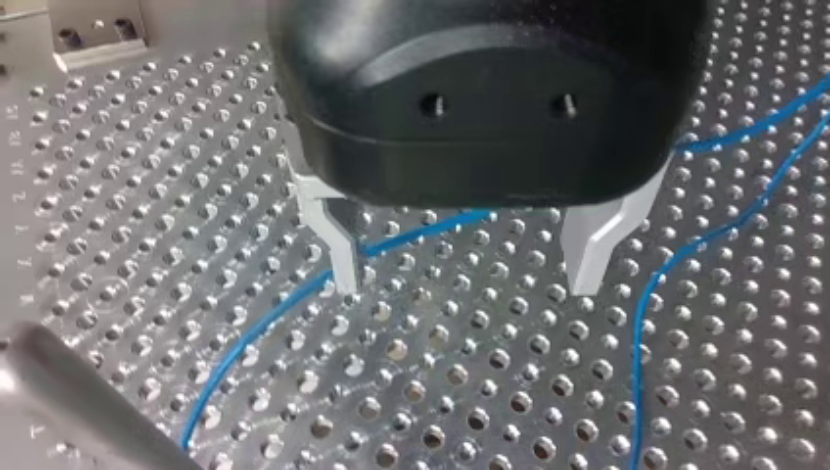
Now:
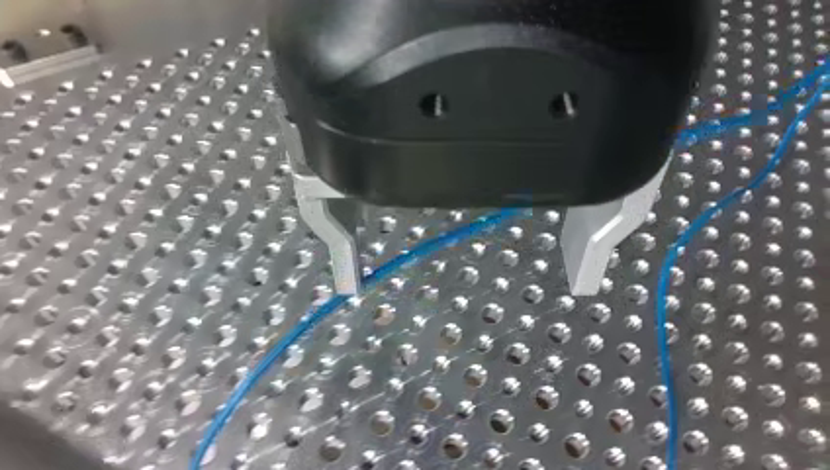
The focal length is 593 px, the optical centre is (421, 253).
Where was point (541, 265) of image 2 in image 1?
[529, 280]
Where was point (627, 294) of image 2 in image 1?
[607, 313]
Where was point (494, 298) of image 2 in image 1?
[483, 305]
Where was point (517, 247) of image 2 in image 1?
[508, 262]
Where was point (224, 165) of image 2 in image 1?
[249, 160]
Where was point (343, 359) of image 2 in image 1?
[340, 347]
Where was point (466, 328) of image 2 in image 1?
[455, 330]
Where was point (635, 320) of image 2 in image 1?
[611, 339]
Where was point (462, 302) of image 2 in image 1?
[453, 306]
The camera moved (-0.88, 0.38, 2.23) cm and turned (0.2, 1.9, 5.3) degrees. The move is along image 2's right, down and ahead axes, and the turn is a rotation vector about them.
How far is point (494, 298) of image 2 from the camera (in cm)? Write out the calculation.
Match in image 1: (483, 305)
Lens distortion: small
With the camera's turn undone = (483, 305) rotated by (-0.2, -1.9, -5.3) degrees = (468, 302)
Disparity in x = 468 - 494 = -26 px
Pixels from centre = 468 - 421 = 47 px
Depth = (focal length × move right - pixels from centre × move ahead) / disparity = (593 × (-0.88) - 47 × 2.23) / (-26) = (-521.84 - 104.81) / (-26) = -626.65 / (-26) = 24.1 cm
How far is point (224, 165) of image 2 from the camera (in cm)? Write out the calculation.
Match in image 1: (249, 160)
Lens distortion: small
With the camera's turn undone = (249, 160) rotated by (-0.2, -1.9, -5.3) degrees = (220, 179)
Disparity in y = 179 - 165 = 14 px
Pixels from centre = 179 - 253 = -74 px
Depth = (focal length × move down - pixels from centre × move ahead) / disparity = (593 × 0.38 - (-74) × 2.23) / 14 = (225.34 - (-165.02)) / 14 = 390.36 / 14 = 27.9 cm
